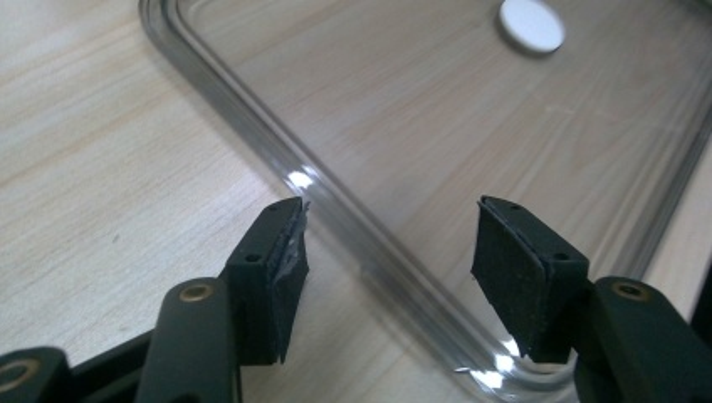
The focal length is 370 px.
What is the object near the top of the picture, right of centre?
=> It is a small, round, white disc.
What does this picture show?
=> A black two-fingered gripper is held open over the edge of a clear tray or lid on a light wood-grain surface, with a small white round object in view.
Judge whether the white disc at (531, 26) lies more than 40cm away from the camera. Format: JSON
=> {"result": false}
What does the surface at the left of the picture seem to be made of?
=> It seems to be light-coloured wood or a wood-look laminate.
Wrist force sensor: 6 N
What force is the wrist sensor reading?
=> 6 N
